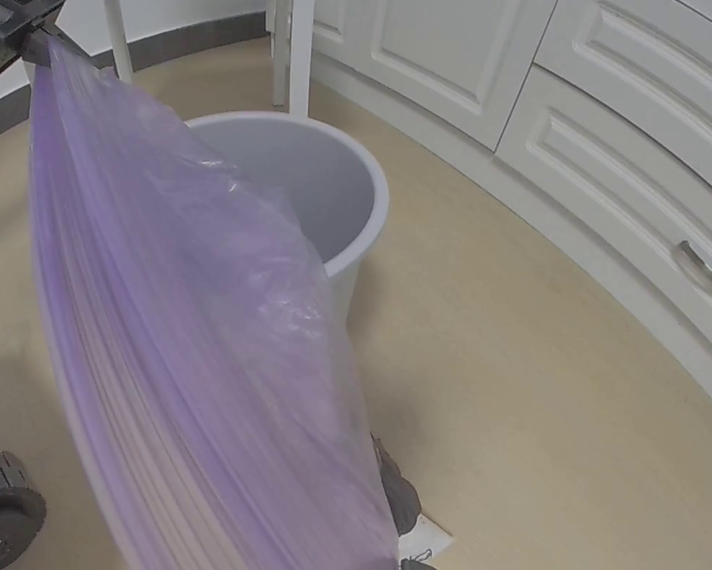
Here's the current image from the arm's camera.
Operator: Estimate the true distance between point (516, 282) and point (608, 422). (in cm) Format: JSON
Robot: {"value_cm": 26.0}
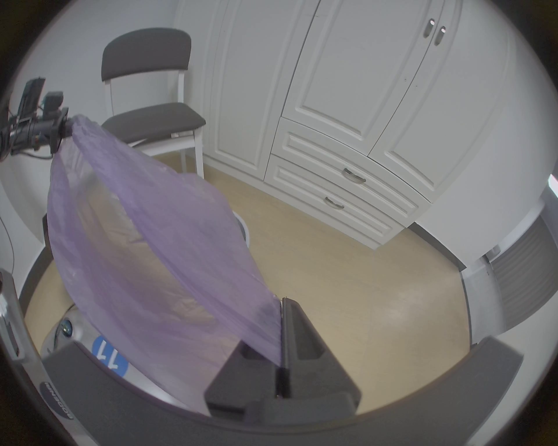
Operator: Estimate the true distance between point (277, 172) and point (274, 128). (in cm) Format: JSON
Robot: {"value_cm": 22.3}
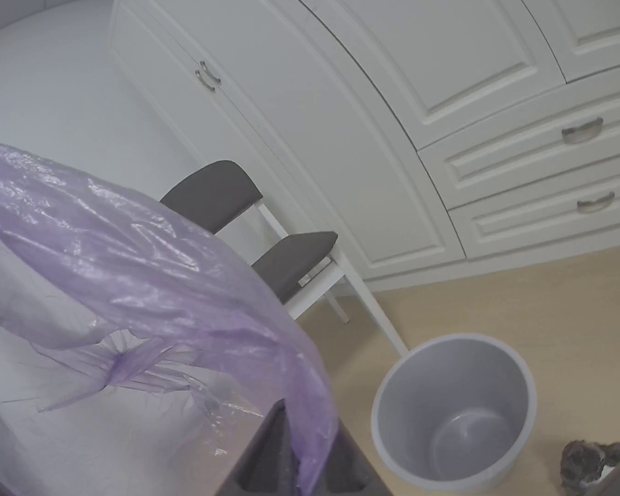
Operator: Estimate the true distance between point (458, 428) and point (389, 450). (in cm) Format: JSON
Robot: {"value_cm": 24.7}
